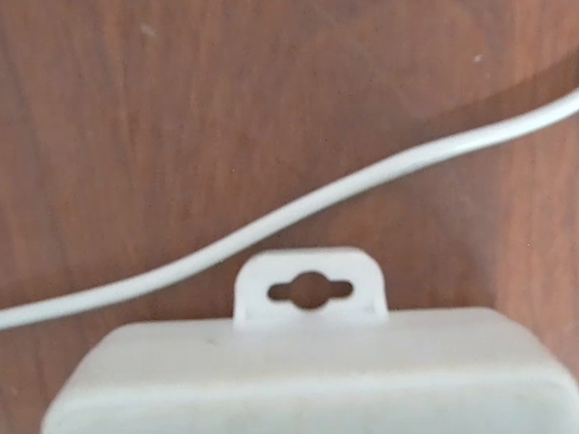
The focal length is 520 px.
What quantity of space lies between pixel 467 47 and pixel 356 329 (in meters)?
0.05

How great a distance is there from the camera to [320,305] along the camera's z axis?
0.09 meters

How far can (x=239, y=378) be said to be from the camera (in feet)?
0.22

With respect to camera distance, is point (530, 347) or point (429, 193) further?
point (429, 193)

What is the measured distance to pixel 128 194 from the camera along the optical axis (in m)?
0.09

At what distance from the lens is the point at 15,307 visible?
0.10 metres

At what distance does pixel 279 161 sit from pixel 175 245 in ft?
0.08

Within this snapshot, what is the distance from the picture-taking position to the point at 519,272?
9.6cm

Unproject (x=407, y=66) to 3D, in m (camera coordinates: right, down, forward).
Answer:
(0.021, -0.024, 0.089)

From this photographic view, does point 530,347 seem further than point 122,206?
No

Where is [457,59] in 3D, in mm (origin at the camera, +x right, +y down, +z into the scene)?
(29, -25, 89)

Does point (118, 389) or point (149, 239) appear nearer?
point (118, 389)

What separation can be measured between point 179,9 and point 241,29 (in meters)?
0.01

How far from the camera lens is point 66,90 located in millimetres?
90

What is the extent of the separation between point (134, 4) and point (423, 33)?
4.8 centimetres

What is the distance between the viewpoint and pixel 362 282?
88 millimetres

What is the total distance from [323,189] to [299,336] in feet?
0.09

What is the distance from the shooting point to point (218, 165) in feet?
0.30

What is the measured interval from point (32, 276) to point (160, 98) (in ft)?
0.12

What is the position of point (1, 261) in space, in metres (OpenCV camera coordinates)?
(-0.050, 0.008, 0.095)

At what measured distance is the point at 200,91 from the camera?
9.0 cm
